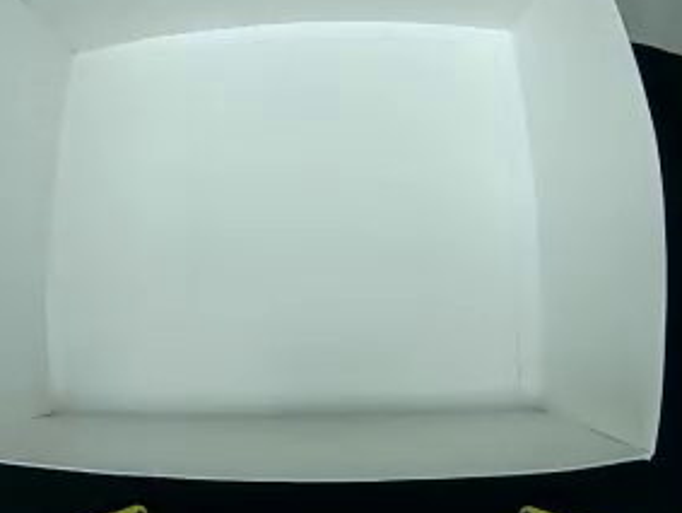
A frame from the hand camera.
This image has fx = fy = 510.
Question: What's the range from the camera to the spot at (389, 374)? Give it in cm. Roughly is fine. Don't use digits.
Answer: Thirty-four centimetres

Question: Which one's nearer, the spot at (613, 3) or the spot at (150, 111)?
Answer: The spot at (613, 3)

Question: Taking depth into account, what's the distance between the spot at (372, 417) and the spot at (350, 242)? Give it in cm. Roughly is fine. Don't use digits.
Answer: Twelve centimetres

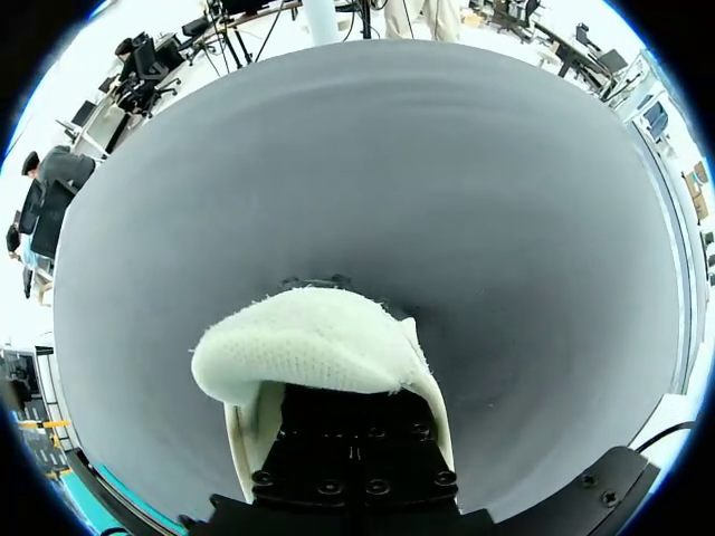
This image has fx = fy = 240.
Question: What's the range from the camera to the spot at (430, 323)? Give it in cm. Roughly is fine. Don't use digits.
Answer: Fourteen centimetres

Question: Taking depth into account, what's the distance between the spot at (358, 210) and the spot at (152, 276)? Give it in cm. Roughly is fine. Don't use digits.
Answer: Twenty centimetres

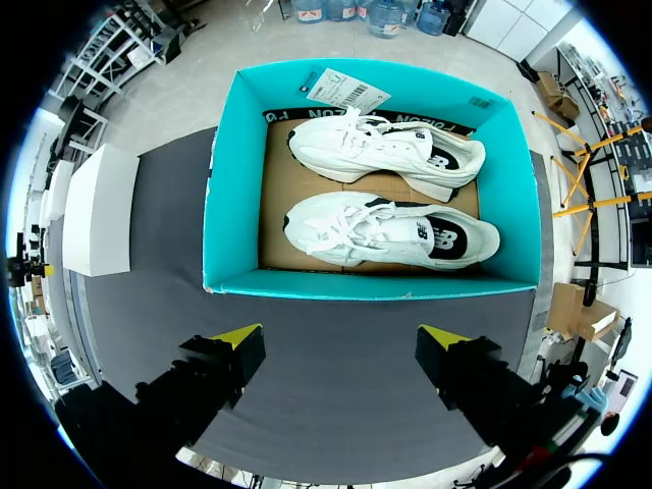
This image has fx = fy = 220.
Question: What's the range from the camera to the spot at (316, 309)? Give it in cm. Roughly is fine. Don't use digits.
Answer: Thirty-four centimetres

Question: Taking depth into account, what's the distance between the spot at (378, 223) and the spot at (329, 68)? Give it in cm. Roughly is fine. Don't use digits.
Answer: Twenty-two centimetres

